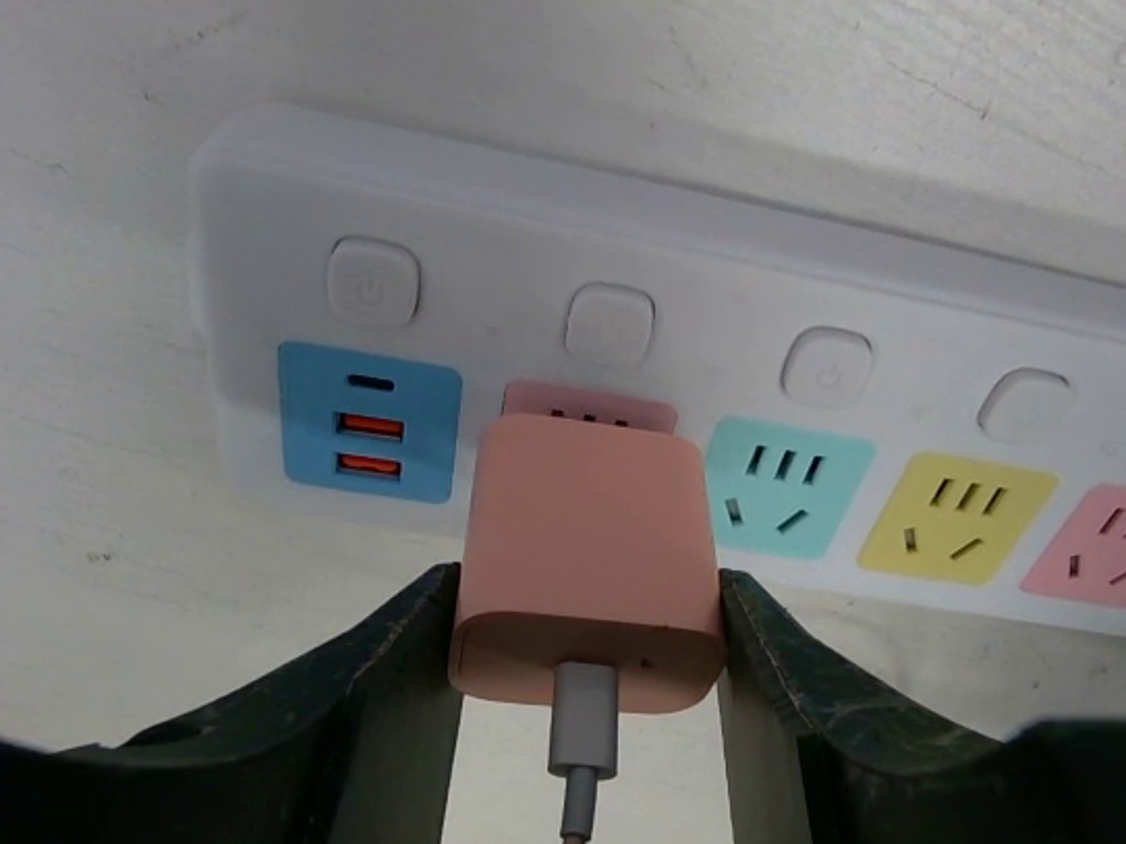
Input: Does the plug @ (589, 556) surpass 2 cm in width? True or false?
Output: true
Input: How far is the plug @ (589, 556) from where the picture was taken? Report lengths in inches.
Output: 5.4 in
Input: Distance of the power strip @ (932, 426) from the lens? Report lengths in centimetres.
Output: 16.3 cm
